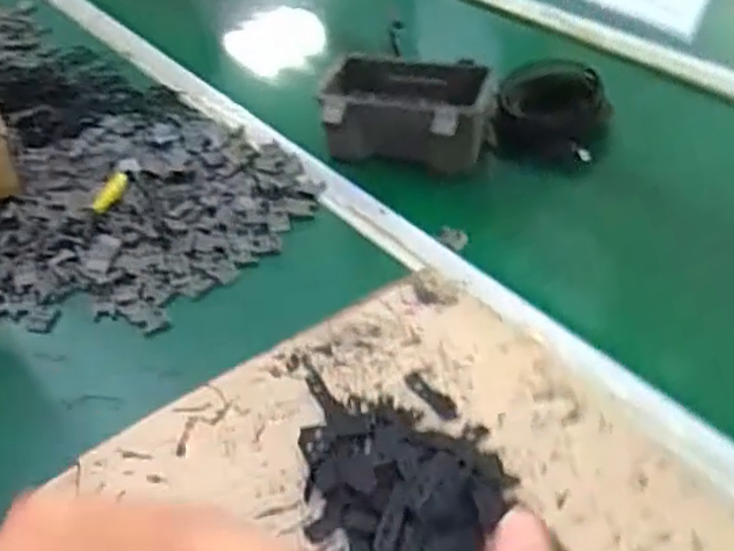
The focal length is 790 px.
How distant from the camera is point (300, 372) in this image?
621 mm

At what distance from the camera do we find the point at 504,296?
668mm

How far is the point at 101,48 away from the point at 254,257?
0.639 m

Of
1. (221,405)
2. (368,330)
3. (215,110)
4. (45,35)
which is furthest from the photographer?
(45,35)

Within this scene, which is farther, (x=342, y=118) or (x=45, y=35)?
(x=45, y=35)

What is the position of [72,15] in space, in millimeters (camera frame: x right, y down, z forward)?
(-504, -445, 1333)

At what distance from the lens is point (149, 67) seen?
44.47 inches

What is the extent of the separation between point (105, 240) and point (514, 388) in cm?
42.7

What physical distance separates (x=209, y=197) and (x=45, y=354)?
22.7 centimetres

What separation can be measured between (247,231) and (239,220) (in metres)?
0.018

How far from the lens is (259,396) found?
1.982 ft

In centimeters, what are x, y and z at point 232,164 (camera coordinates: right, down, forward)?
(-14.6, -12.0, 85.3)

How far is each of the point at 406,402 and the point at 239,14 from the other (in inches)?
53.59

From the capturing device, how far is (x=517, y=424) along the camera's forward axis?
56.3cm

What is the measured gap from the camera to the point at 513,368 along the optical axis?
60.1 centimetres

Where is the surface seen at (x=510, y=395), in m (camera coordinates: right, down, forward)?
(0.106, 0.088, 0.583)

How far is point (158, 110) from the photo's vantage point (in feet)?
3.279

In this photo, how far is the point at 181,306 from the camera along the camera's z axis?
704mm

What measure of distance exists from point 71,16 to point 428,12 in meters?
0.602

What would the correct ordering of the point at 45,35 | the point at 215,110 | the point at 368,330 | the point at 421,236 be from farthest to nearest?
the point at 45,35 > the point at 215,110 > the point at 421,236 > the point at 368,330

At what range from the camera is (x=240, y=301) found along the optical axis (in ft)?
2.326

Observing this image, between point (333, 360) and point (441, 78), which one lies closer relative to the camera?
point (333, 360)

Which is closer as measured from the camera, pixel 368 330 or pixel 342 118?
pixel 368 330
